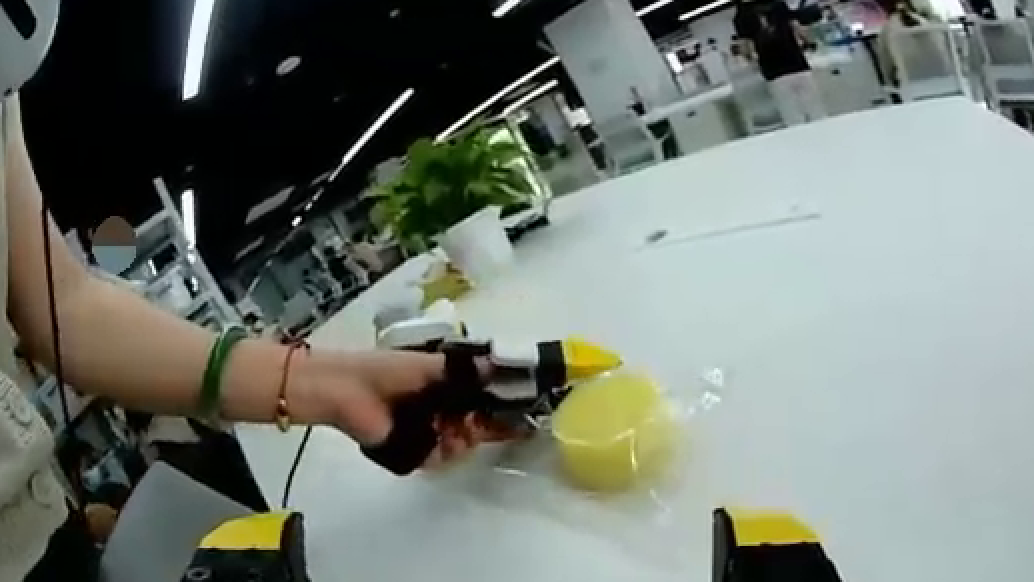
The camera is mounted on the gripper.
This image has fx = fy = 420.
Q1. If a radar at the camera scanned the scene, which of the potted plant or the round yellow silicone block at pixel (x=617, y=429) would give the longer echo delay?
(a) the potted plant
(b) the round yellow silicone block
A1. a

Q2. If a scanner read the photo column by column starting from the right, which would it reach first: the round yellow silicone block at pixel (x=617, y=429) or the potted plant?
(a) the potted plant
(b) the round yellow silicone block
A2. b

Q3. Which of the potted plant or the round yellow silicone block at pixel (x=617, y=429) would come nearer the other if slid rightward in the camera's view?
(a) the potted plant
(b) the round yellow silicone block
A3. a

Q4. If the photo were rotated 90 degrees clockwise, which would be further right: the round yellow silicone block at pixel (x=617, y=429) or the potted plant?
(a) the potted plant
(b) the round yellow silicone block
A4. a

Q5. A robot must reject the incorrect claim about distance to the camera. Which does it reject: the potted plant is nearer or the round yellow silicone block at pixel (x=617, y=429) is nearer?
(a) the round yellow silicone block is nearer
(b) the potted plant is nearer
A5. b

